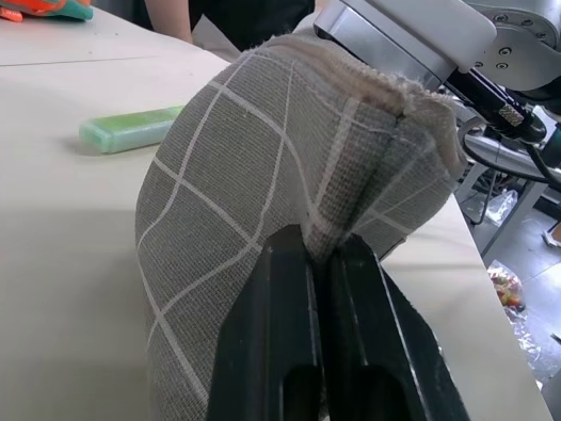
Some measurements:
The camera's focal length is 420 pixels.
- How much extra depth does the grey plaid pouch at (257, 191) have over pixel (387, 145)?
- By about 1.7 inches.
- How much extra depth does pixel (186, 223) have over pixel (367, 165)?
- By about 2.2 inches.
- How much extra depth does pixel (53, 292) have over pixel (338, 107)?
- By about 2.9 inches.
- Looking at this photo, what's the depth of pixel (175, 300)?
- Roughly 4.5 inches.
